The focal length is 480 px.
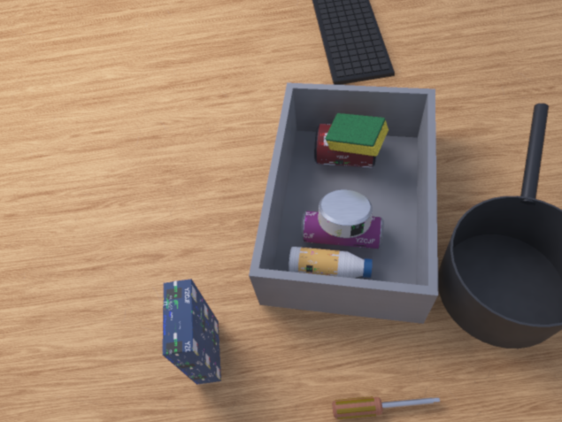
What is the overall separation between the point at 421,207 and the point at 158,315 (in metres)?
0.466

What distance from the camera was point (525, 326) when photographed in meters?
0.623

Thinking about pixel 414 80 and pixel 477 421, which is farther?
pixel 414 80

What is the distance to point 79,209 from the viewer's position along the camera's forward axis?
0.920m

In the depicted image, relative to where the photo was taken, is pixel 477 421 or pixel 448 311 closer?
pixel 477 421

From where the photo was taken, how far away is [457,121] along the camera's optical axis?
946mm

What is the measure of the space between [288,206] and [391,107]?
25.8 cm

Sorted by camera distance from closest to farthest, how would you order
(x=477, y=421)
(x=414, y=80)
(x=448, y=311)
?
(x=477, y=421)
(x=448, y=311)
(x=414, y=80)

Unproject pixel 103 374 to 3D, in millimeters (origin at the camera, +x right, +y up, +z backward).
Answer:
(-277, -255, -753)

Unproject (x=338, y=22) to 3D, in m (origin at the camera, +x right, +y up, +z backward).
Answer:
(0.132, 0.431, -1.105)

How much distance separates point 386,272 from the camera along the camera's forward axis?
2.607 feet

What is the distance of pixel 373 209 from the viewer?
858 millimetres

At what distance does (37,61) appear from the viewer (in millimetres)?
1155

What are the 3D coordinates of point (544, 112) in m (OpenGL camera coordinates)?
(0.415, 0.155, -0.760)

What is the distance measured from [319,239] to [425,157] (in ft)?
0.719

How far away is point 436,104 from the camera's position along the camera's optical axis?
0.972 m

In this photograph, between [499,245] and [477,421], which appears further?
[499,245]

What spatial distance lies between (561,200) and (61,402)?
34.79 inches

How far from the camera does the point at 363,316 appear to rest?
76.0 cm

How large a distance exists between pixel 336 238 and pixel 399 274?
119 mm

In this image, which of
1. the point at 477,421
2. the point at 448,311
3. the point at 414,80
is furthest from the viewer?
the point at 414,80

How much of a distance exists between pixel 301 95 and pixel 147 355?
51.7cm

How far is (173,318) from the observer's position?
60.6 cm
